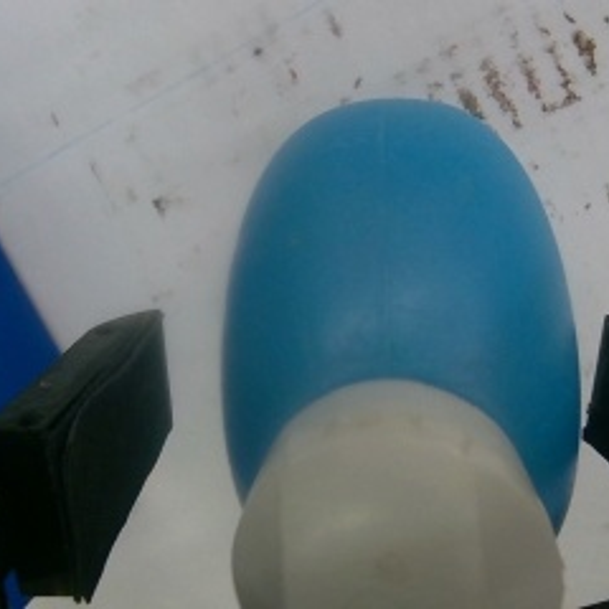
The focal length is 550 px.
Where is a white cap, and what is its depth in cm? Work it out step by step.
Pixel: (399, 521)
Edges: (252, 494), (534, 494)
Apparent size = 534 − 252 = 282 px
Physical size ≈ 2.3 cm
Depth = focal length × physical size / apparent size = 550 × 2.3 / 282 = 4.5 cm
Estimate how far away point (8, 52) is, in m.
0.232
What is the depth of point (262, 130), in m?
0.227
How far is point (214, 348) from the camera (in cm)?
25.5
